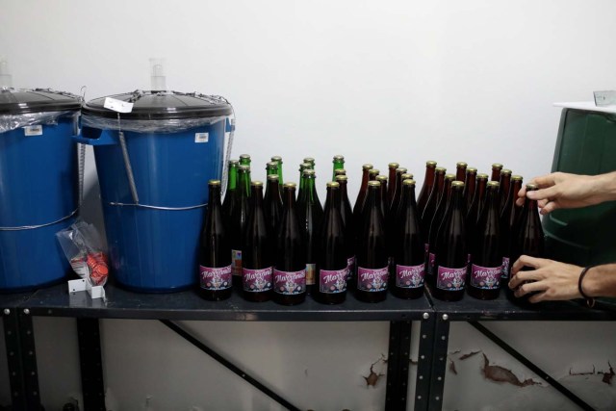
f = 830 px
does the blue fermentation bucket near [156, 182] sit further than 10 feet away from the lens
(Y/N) N
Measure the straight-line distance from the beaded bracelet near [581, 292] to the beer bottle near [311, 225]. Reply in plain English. The beaded bracelet near [581, 292] and the beer bottle near [311, 225] are 2.1 feet apart.
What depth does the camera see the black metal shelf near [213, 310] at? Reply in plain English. Relative to the camera, the black metal shelf near [213, 310] sits at a depth of 6.2 feet.
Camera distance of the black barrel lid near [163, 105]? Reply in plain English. The camera is separated from the black barrel lid near [163, 105] by 6.0 feet.
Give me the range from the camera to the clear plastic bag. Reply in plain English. From the viewpoint of this photo, the clear plastic bag is 6.4 feet away.
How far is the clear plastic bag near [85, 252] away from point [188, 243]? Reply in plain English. The distance of the clear plastic bag near [85, 252] from point [188, 243] is about 0.8 feet.
